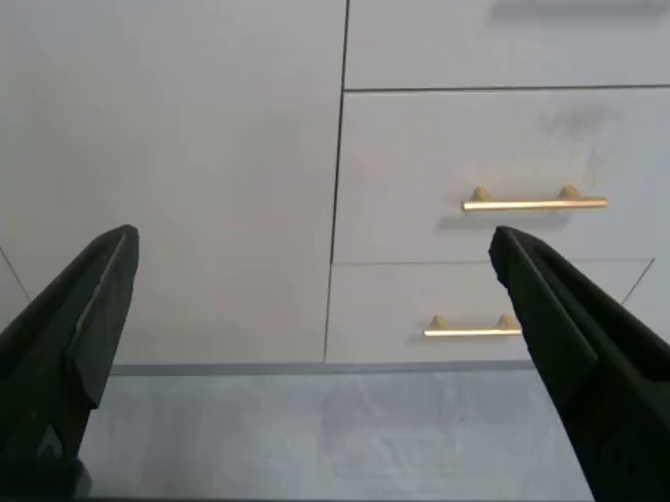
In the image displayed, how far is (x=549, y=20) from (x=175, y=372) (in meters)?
0.68

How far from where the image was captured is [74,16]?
15.92 inches

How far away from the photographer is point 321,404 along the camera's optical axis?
2.412 ft

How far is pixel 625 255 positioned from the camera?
0.69m

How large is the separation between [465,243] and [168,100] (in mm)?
412

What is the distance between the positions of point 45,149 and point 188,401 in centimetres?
42.6

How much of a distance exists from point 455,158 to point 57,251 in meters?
0.54

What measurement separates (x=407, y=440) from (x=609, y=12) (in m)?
0.57

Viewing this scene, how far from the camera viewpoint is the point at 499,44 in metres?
0.46

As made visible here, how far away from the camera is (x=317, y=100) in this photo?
1.599ft

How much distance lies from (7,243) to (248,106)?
404 millimetres

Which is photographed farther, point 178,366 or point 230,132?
point 178,366

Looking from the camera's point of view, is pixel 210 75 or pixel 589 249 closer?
pixel 210 75

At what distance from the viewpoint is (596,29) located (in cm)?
45.8

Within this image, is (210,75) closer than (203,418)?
Yes

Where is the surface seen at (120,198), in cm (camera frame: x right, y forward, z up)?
(-27.0, 57.3, 6.6)

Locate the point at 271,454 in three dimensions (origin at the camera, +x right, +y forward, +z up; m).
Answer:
(-0.093, 0.676, -0.293)

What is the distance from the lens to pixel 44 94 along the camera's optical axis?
46.5cm

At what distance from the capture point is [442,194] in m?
0.58

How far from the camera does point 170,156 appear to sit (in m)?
0.52

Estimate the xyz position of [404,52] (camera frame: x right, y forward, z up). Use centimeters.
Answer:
(6.4, 45.7, 18.8)
